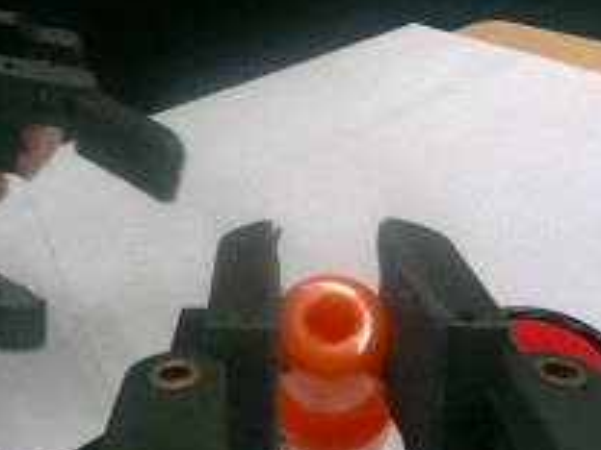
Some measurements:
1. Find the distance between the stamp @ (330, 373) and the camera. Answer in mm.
around 90 mm
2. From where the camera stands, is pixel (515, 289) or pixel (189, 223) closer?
pixel (515, 289)
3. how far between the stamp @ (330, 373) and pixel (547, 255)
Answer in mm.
around 236 mm
